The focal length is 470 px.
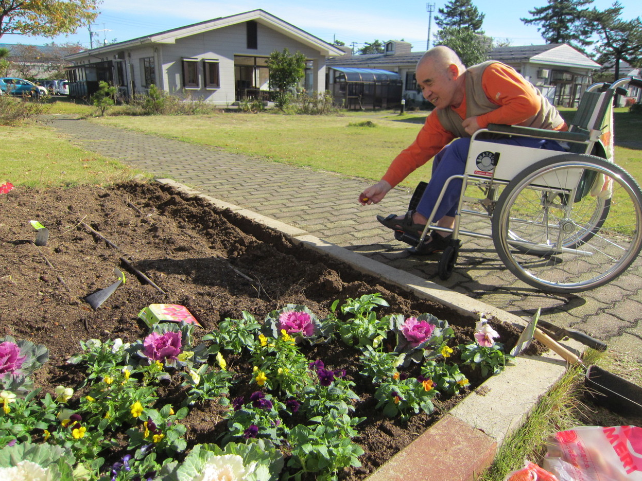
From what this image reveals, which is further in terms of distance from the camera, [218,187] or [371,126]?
[371,126]

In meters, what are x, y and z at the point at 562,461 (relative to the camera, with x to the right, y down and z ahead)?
(0.81, 0.74, 1.57)

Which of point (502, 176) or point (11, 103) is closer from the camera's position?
point (502, 176)

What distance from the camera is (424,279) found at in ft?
9.88

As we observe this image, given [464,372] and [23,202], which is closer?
[464,372]

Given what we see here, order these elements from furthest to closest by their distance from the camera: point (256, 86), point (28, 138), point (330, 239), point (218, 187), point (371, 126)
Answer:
point (256, 86) → point (371, 126) → point (28, 138) → point (218, 187) → point (330, 239)

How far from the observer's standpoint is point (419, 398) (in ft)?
5.54

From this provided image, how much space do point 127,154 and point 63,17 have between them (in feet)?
67.3

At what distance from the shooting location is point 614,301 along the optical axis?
2.84 m

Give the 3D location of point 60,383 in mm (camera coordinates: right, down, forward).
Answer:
(-996, 547, 1811)

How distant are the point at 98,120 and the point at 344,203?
566 inches

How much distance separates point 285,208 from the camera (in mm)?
4682

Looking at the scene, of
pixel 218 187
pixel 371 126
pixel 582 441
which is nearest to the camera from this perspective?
pixel 582 441

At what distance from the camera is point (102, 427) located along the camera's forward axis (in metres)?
1.49

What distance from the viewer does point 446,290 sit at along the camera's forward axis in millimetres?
2661

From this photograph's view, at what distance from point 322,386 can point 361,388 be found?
237 millimetres

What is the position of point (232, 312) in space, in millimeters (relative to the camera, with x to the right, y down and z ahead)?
(-444, 361, 2374)

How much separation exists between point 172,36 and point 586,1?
1885 inches

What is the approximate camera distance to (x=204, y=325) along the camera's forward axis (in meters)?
2.27

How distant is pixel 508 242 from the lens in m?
3.07

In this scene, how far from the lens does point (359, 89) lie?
30611 millimetres

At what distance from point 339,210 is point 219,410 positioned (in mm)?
3203

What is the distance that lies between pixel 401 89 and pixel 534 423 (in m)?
33.0
